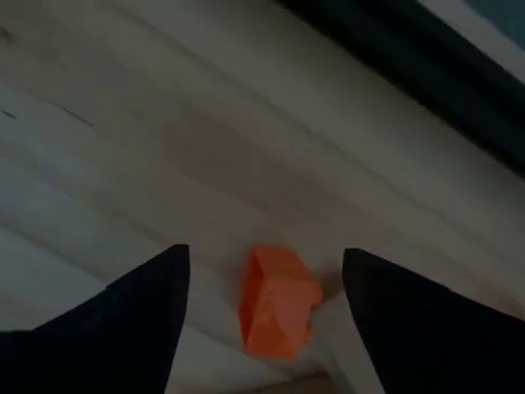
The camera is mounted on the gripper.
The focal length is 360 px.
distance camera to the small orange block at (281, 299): 0.13 m
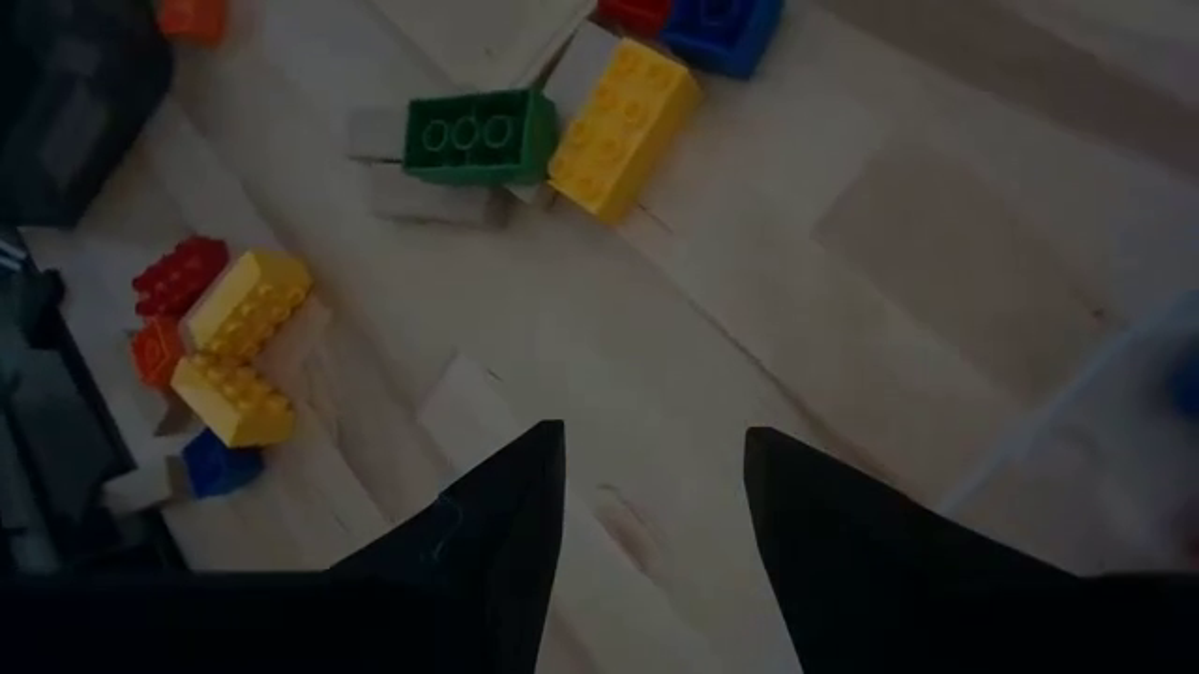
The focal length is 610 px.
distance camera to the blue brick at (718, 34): 0.22 m
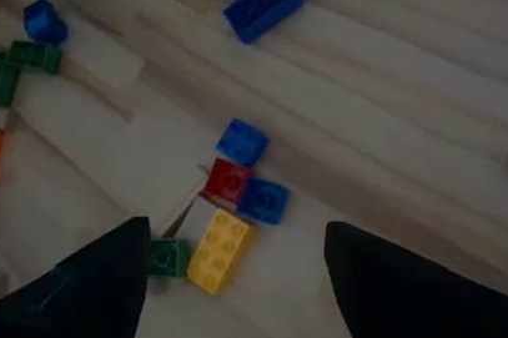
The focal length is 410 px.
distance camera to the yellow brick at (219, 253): 0.33 m
